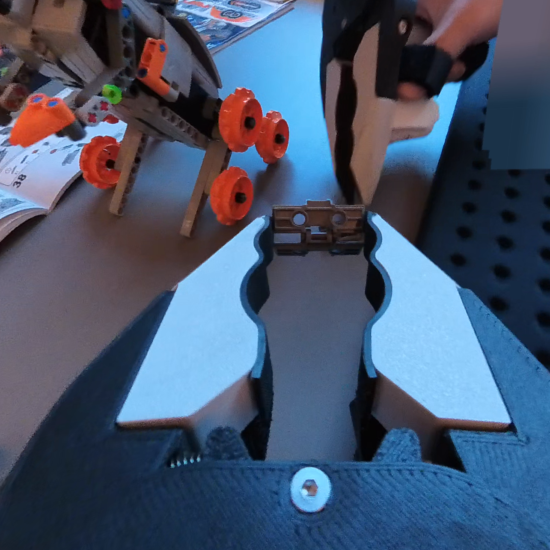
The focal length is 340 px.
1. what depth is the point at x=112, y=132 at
33.2cm
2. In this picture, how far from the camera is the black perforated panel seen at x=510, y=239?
18.7cm
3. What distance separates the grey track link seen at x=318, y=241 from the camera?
14.2cm
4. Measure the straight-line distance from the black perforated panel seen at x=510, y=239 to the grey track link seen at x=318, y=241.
13.1cm
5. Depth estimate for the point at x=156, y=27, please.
18.0cm
